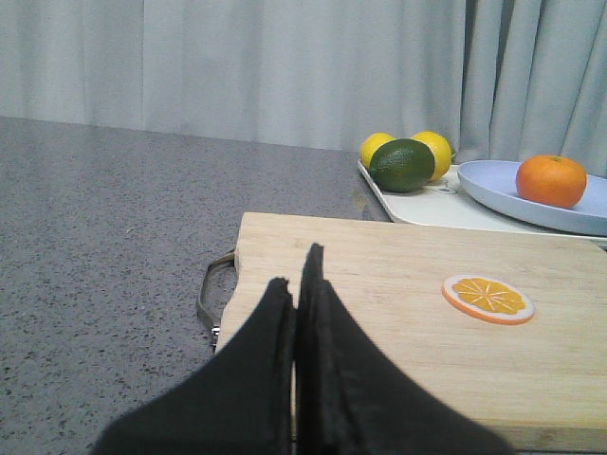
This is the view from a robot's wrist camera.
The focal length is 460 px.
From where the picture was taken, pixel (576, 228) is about 48 cm away.
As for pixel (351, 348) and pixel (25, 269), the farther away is pixel (25, 269).
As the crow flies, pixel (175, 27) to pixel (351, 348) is 70 cm.
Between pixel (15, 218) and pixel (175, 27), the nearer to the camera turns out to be pixel (15, 218).
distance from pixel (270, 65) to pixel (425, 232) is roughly 42 cm
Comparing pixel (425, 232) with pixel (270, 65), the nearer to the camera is pixel (425, 232).
